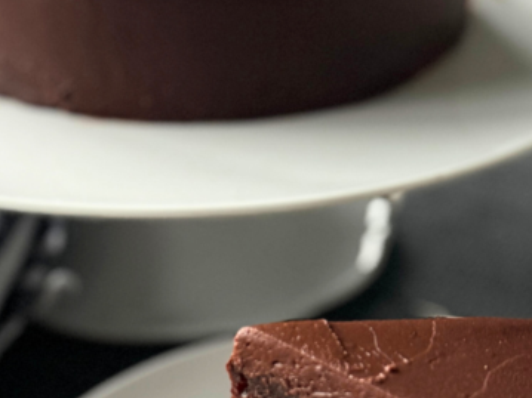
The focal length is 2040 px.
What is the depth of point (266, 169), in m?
0.52
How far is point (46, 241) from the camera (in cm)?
60.3
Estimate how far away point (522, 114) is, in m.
0.54
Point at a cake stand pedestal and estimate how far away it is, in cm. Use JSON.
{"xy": [214, 272], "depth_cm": 58.3}
